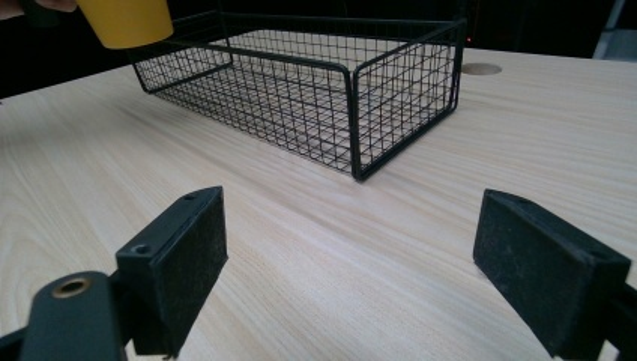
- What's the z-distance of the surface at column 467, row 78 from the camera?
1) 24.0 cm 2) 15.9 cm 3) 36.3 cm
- 3
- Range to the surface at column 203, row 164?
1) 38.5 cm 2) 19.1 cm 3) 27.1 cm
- 3
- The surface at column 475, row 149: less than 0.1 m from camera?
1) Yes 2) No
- 2
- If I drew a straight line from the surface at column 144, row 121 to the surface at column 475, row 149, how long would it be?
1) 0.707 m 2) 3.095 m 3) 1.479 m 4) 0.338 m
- 4
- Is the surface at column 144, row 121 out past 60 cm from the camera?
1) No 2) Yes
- 1
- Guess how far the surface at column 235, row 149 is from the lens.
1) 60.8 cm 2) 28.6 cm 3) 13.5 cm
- 2
